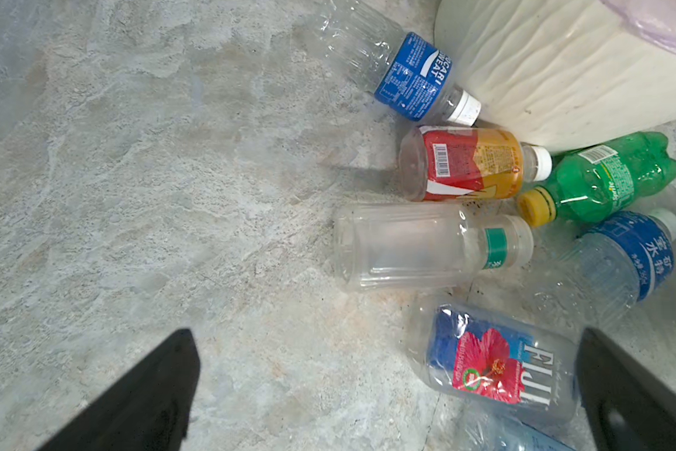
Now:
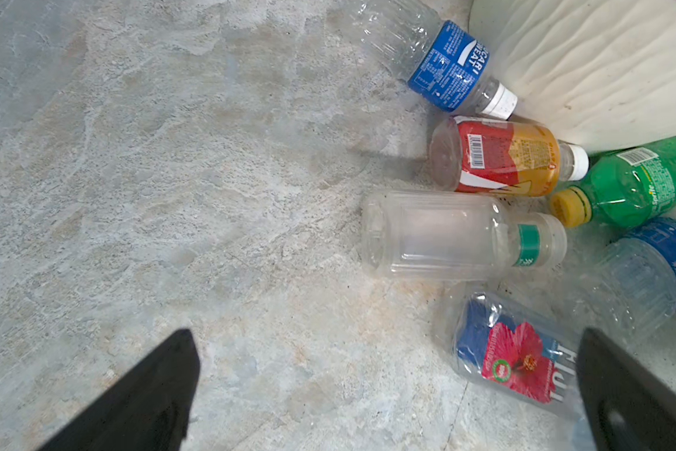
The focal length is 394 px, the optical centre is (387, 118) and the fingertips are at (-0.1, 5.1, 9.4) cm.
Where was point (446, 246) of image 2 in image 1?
[415, 256]
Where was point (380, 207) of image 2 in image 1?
[349, 222]
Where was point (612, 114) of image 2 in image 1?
[568, 117]
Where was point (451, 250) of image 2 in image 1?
[421, 259]
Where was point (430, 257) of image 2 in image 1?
[399, 268]
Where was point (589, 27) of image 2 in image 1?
[540, 37]
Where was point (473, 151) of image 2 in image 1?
[439, 160]
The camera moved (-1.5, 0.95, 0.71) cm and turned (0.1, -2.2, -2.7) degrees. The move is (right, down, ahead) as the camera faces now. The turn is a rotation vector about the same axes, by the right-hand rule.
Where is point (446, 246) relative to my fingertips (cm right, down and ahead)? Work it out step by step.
Same point in image 1: (415, 256)
Lens distortion: small
Without the rotation = (415, 256) rotated by (-0.1, 2.2, 2.7) degrees = (424, 259)
Shift in x = 424 - 446 = -22 px
Pixels from centre = 424 - 387 = 37 px
Depth = (focal length * move right - pixels from centre * move ahead) / shift = (394 * (-1.5) - 37 * 0.71) / (-22) = (-591 - 26.27) / (-22) = -617.27 / (-22) = 28.1 cm
Right of the camera ≈ 4.2 cm
Down from the camera ≈ 8.5 cm
From the fingertips = (right, down, depth) - fingertips = (4.2, 8.5, 28.1) - (-0.1, 5.1, 9.4) = (4.3, 3.4, 18.7) cm
Would closing now pinch that exact spot? no
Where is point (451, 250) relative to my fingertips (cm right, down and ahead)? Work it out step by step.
Same point in image 1: (421, 259)
Lens distortion: small
Without the rotation = (421, 259) rotated by (-0.1, 2.2, 2.7) degrees = (430, 262)
Shift in x = 430 - 451 = -21 px
Pixels from centre = 430 - 387 = 43 px
Depth = (focal length * move right - pixels from centre * move ahead) / shift = (394 * (-1.5) - 43 * 0.71) / (-21) = (-591 - 30.53) / (-21) = -621.53 / (-21) = 29.6 cm
Right of the camera ≈ 4.8 cm
Down from the camera ≈ 9.3 cm
From the fingertips = (right, down, depth) - fingertips = (4.8, 9.3, 29.6) - (-0.1, 5.1, 9.4) = (4.9, 4.2, 20.2) cm
Would closing now pinch that exact spot? no
